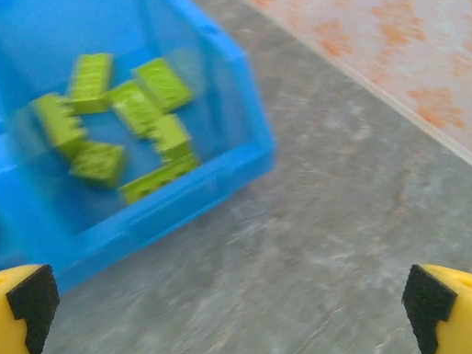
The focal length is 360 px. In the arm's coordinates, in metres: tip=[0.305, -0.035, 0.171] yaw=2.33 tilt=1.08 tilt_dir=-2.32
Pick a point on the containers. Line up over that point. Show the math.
Containers: at (161, 205)
Going straight down, the gripper lands at: (258, 351)
Error right in the picture ≈ -0.055 m
Error up in the picture ≈ 0.077 m
Picture right, in the arm's axes = (cos(yaw), sin(yaw)) = (cos(2.33), sin(2.33)) = (-0.688, 0.725)
Picture up, in the arm's axes = (-sin(yaw), cos(yaw)) = (-0.725, -0.688)
Move = error right × picture right + error up × picture up = -0.055 × (-0.688, 0.725) + 0.077 × (-0.725, -0.688) = (-0.018, -0.093) m
Target = tip + move = (0.305, -0.035) + (-0.018, -0.093) = (0.287, -0.128) m
Distance to move = √((-0.018)² + (-0.093)²) = 0.095 m
Lined up to begin with (within 0.02 m)? 0.095 ≥ 0.02, so no
